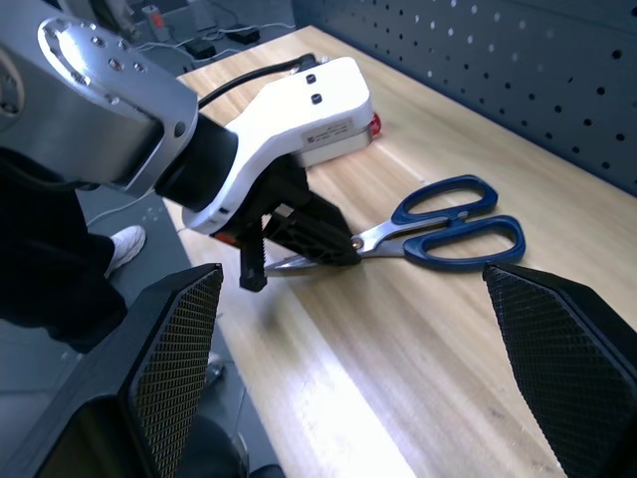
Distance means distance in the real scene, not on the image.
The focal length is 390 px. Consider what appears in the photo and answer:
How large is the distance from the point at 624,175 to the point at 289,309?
0.822ft

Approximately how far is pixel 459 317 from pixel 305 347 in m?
0.094

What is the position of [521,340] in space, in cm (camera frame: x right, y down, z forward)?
(4.7, 2.3, 8.7)

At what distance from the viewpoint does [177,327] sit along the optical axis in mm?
74

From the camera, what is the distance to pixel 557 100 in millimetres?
288

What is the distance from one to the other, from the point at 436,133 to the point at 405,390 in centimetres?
23.3

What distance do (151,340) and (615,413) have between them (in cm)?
7.5

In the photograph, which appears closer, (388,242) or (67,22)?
(67,22)

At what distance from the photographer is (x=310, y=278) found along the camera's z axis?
269 mm

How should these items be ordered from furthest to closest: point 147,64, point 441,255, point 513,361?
point 441,255
point 147,64
point 513,361

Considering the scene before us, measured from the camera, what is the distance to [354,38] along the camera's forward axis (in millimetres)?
482

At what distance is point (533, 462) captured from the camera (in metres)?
0.181

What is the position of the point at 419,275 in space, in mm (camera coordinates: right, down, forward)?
(70, 24, 257)

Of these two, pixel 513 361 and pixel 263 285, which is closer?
pixel 513 361

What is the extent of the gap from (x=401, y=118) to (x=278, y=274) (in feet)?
0.668

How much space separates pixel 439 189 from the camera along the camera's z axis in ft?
0.986

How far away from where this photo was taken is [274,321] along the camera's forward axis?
253 millimetres

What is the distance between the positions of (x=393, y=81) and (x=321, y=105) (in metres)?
0.277

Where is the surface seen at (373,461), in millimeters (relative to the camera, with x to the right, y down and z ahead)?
(30, 110, 193)

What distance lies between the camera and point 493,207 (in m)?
0.283

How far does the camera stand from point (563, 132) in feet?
0.972

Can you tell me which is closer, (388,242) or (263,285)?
(263,285)

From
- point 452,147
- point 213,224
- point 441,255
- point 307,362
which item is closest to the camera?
point 213,224
